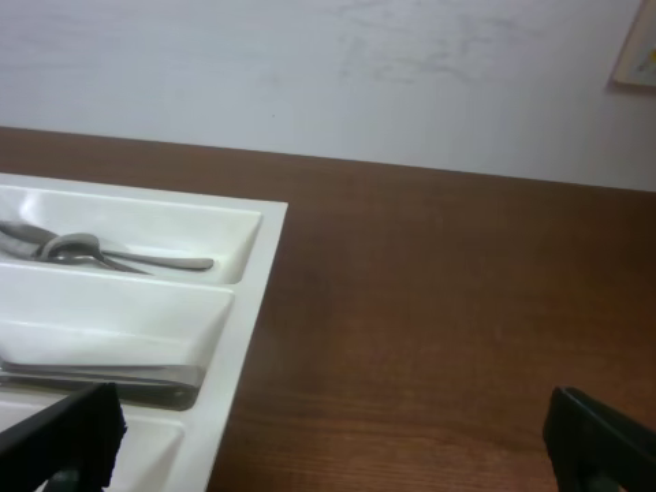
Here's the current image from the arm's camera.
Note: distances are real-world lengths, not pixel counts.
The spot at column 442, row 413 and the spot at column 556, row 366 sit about 4.3in from each other.
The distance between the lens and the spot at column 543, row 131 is 22.8in.
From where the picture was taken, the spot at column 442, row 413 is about 11.5in away.
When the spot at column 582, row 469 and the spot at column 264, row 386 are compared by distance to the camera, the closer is the spot at column 582, row 469.
